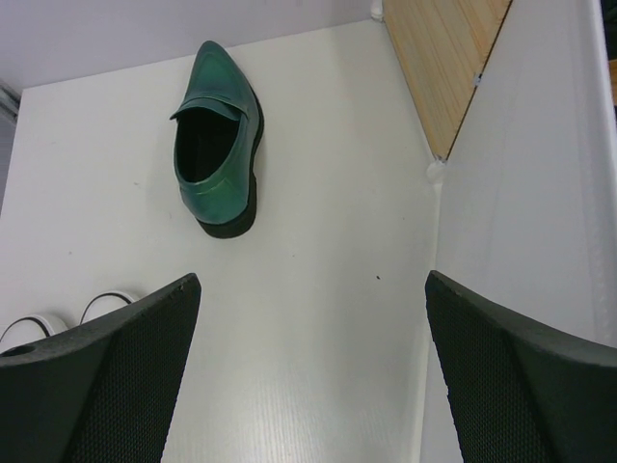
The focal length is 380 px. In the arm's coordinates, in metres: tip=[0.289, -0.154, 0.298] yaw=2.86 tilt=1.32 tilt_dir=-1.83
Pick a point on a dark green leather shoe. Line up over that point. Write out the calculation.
Dark green leather shoe: pixel (219, 116)
Where the gripper would land: (332, 362)
Gap right in the image ≈ -0.127 m
Gap up in the image ≈ 0.273 m
Image right, in the arm's axes = (cos(yaw), sin(yaw)) = (cos(2.86), sin(2.86)) = (-0.961, 0.278)
Image up, in the arm's axes = (-sin(yaw), cos(yaw)) = (-0.278, -0.961)
Move = gap right × image right + gap up × image up = -0.127 × (-0.961, 0.278) + 0.273 × (-0.278, -0.961) = (0.046, -0.298) m
New position = tip + move = (0.289, -0.154) + (0.046, -0.298) = (0.335, -0.452) m
Distance to move = √(0.046² + (-0.298)²) = 0.302 m
Lined up already (within 0.02 m)? 0.302 ≥ 0.02, so no
